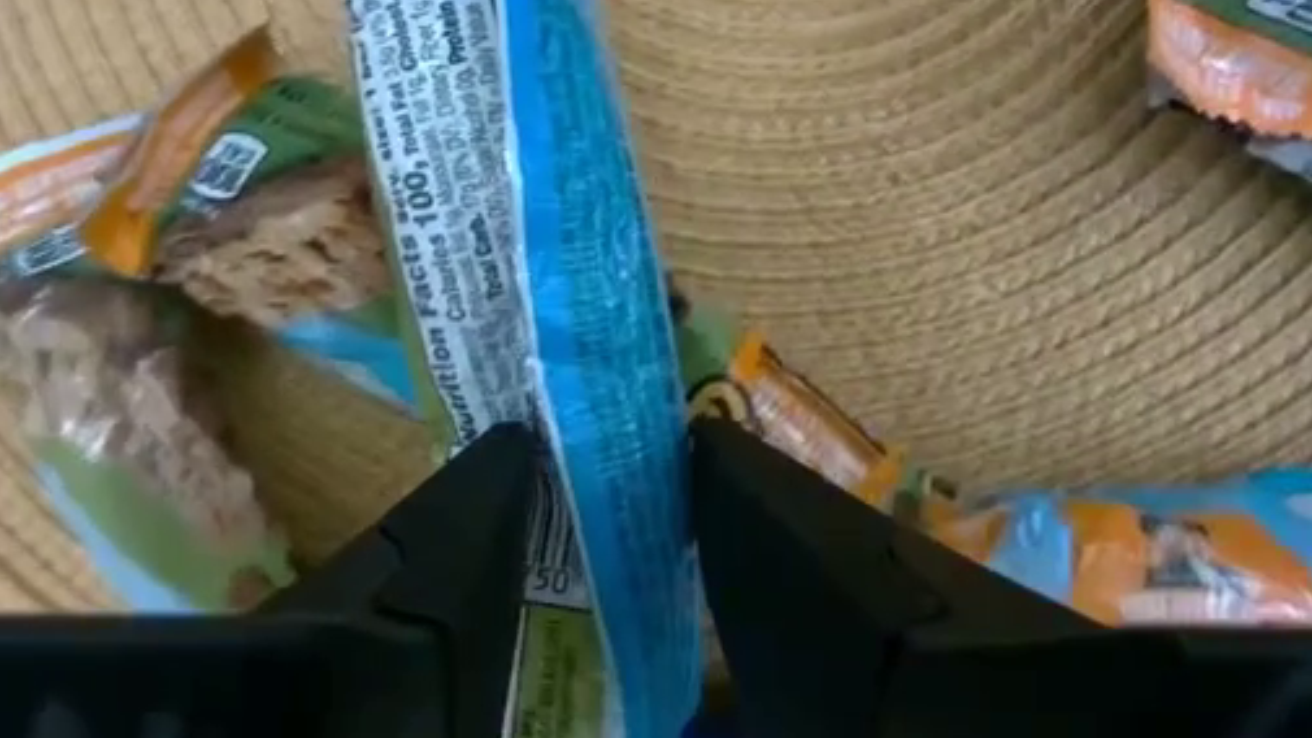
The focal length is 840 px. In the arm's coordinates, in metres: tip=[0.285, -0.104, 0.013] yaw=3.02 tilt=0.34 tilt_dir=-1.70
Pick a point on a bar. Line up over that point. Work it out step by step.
Bar: pixel (546, 281)
Spot straight below the gripper: (617, 461)
Gap right in the picture: about -0.009 m
Gap up in the picture: about 0.023 m
Picture right, in the arm's axes = (cos(yaw), sin(yaw)) = (cos(3.02), sin(3.02)) = (-0.993, 0.121)
Picture up, in the arm's axes = (-sin(yaw), cos(yaw)) = (-0.121, -0.993)
Move = gap right * picture right + gap up * picture up = -0.009 * (-0.993, 0.121) + 0.023 * (-0.121, -0.993) = (0.006, -0.024) m
Goal = tip + move = (0.285, -0.104) + (0.006, -0.024) = (0.291, -0.128) m
Distance to move = sqrt(0.006^2 + (-0.024)^2) = 0.025 m
Lined up before moving (within 0.02 m)? 0.025 >= 0.02, so no
